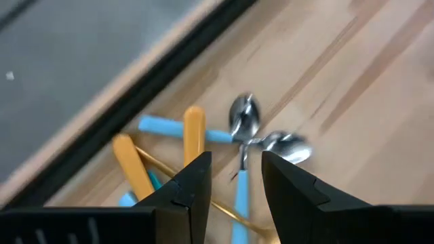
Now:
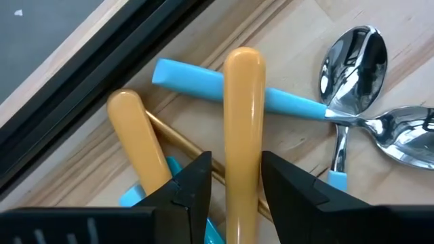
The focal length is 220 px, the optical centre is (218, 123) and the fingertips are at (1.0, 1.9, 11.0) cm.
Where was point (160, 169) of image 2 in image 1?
[145, 181]
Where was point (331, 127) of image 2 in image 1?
[239, 147]
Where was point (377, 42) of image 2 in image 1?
[254, 100]
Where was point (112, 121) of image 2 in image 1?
[115, 153]
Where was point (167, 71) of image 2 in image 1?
[148, 122]
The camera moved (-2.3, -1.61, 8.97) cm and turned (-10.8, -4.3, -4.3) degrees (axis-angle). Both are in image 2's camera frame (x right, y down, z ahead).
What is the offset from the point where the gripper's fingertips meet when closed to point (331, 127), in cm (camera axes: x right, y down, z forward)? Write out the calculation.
Same point in image 1: (239, 147)
Lens distortion: small
With the camera's turn undone = (239, 147) rotated by (10.8, 4.3, 4.3) degrees = (255, 108)
Disparity in x = 255 − 331 = -76 px
Pixels from centre = 255 − 218 = 37 px
Depth = (focal length × move right − pixels from centre × move ahead) ÷ disparity = (220 × (-2.3) − 37 × 8.97) ÷ (-76) = (-506 − 331.89) ÷ (-76) = -837.89 ÷ (-76) = 11.0 cm
Right of the camera = (x − centre x) × depth ÷ focal length = (331 − 218) × 11.0 ÷ 220 = 5.7 cm
Down from the camera = (y − centre y) × depth ÷ focal length = (127 − 123) × 11.0 ÷ 220 = 0.2 cm
Offset = (right, down, depth) − fingertips = (5.7, 0.2, 11.0) − (1.0, 1.9, 11.0) = (4.7, -1.7, 0.0) cm
Between the fingers? maybe
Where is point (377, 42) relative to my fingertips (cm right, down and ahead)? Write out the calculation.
Same point in image 1: (254, 100)
Lens distortion: small
With the camera's turn undone = (254, 100) rotated by (10.8, 4.3, 4.3) degrees = (276, 60)
Disparity in x = 276 − 377 = -101 px
Pixels from centre = 276 − 218 = 58 px
Depth = (focal length × move right − pixels from centre × move ahead) ÷ disparity = (220 × (-2.3) − 58 × 8.97) ÷ (-101) = (-506 − 520.26) ÷ (-101) = -1026.26 ÷ (-101) = 10.2 cm
Right of the camera = (x − centre x) × depth ÷ focal length = (377 − 218) × 10.2 ÷ 220 = 7.4 cm
Down from the camera = (y − centre y) × depth ÷ focal length = (42 − 123) × 10.2 ÷ 220 = -3.8 cm
Offset = (right, down, depth) − fingertips = (7.4, -3.8, 10.2) − (1.0, 1.9, 11.0) = (6.4, -5.7, -0.8) cm
Between the fingers? no
